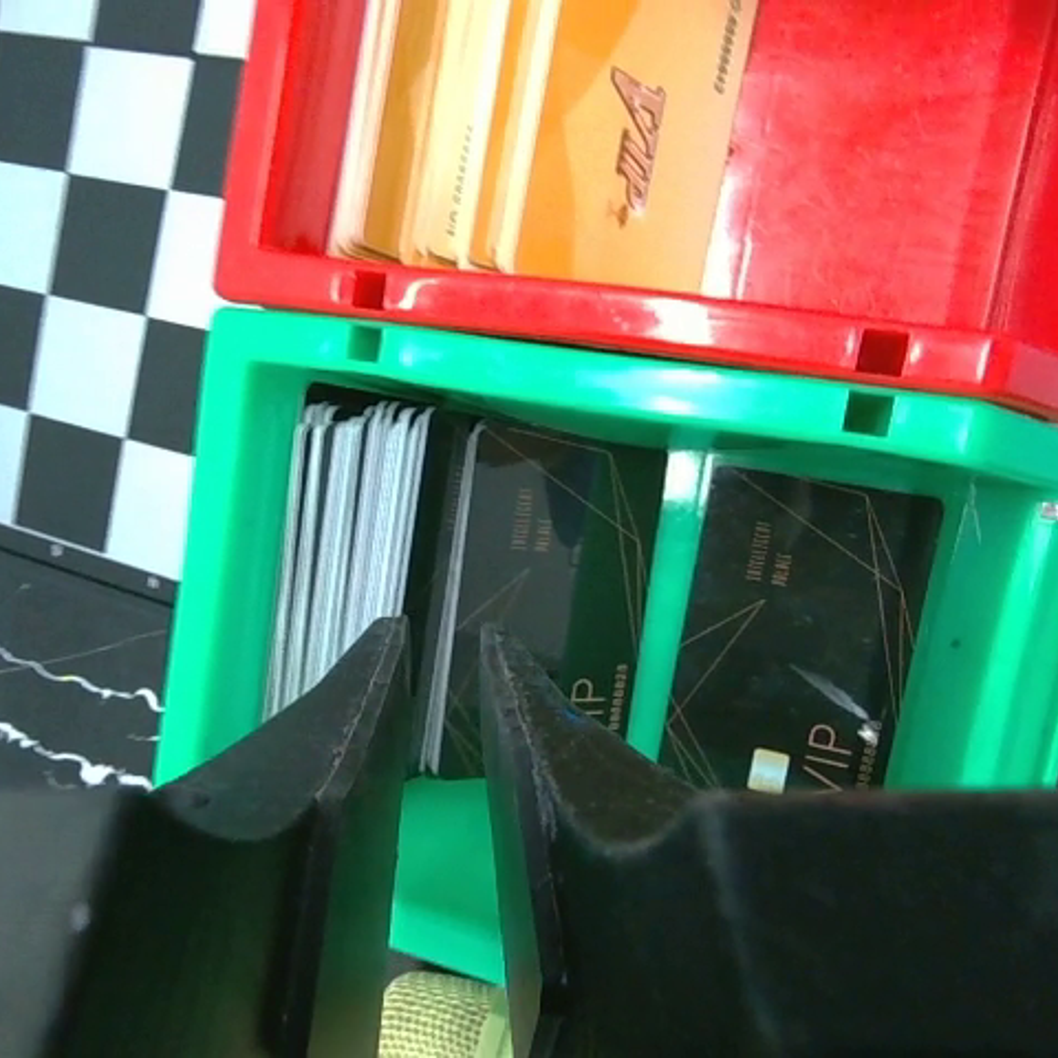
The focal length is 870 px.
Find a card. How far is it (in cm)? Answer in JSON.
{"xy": [814, 567], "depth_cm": 21.1}
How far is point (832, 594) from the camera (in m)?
0.211
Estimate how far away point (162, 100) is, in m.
0.237
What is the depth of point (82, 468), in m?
0.254
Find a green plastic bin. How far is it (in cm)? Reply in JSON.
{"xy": [1034, 494], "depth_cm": 15.9}
